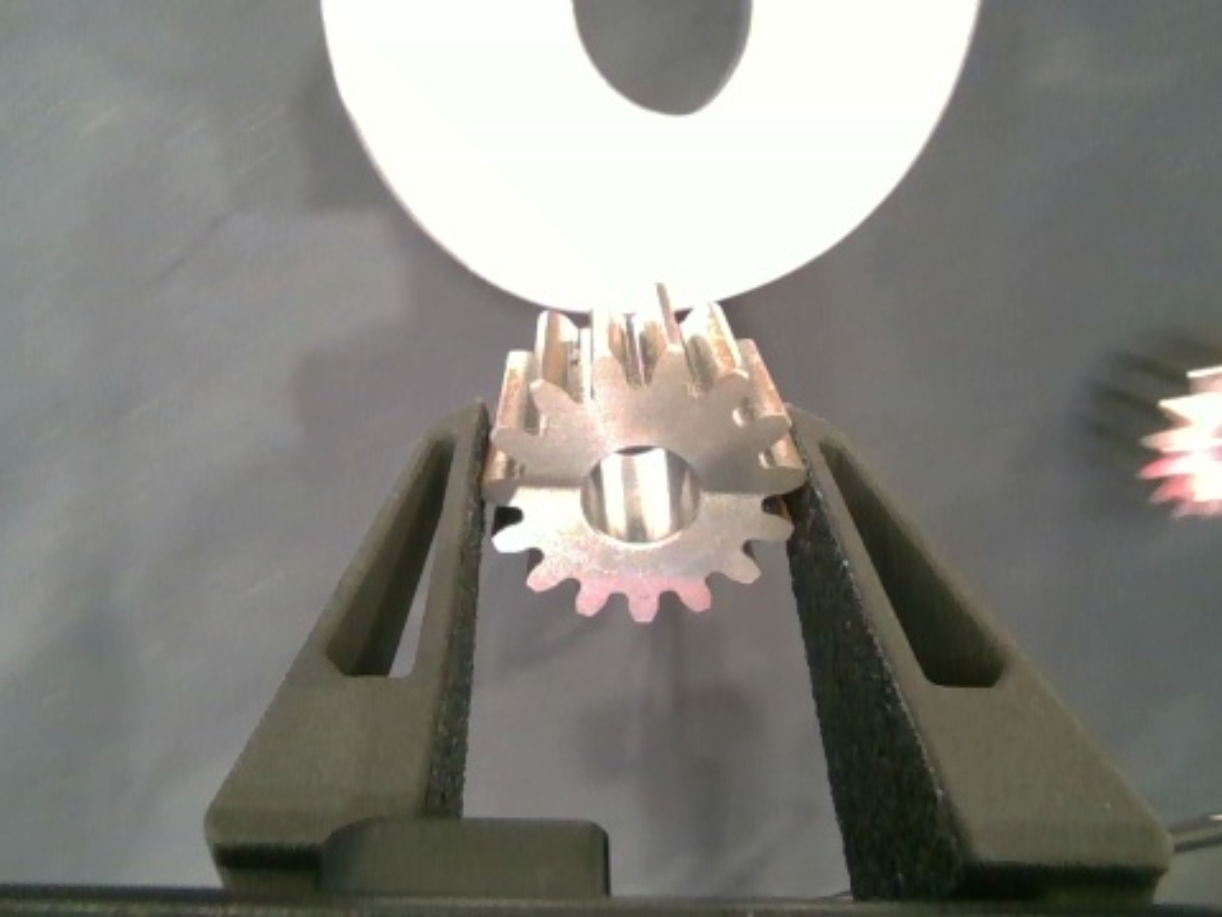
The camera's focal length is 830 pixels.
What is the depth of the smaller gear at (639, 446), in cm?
11.5
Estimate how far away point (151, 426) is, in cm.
20.9
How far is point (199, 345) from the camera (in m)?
0.203
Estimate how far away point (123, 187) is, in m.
0.187
